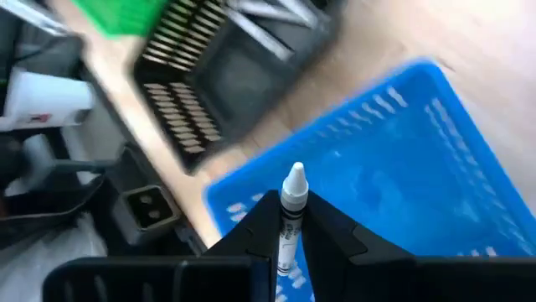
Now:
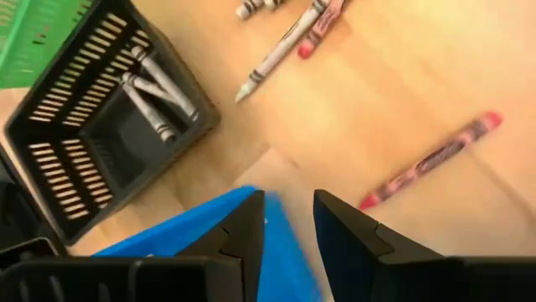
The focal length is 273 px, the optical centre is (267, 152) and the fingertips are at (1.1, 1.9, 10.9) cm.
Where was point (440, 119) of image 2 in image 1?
out of view
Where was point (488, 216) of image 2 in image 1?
out of view
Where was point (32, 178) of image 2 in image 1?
[152, 114]
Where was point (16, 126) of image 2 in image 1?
[135, 67]
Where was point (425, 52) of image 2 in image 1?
out of view
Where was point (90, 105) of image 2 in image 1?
[196, 46]
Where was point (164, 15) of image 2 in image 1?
out of view
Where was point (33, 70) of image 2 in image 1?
[137, 20]
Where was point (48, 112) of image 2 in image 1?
[162, 54]
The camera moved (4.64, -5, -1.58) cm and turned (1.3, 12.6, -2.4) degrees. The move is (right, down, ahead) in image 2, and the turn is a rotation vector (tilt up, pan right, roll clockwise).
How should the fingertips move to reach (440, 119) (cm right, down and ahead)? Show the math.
Same point in image 1: out of view, so can't triangulate
Estimated depth ≈ 15.6 cm
Right of the camera = (x − centre x) × depth ÷ focal length = (440 − 267) × 15.6 ÷ 273 = 9.9 cm
Down from the camera = (y − centre y) × depth ÷ focal length = (119 − 152) × 15.6 ÷ 273 = -1.9 cm
From the fingertips = (right, down, depth) − fingertips = (9.9, -1.9, 15.6) − (1.1, 1.9, 10.9) = (8.8, -3.8, 4.7) cm
Would the fingertips close on that exact spot? no
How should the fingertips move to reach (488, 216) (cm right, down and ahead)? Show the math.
Same point in image 1: out of view, so can't triangulate
Estimated depth ≈ 15.1 cm
Right of the camera ≈ 12.4 cm
Down from the camera ≈ 3.6 cm
From the fingertips = (right, down, depth) − fingertips = (12.4, 3.6, 15.1) − (1.1, 1.9, 10.9) = (11.3, 1.7, 4.2) cm
Would the fingertips close on that exact spot? no
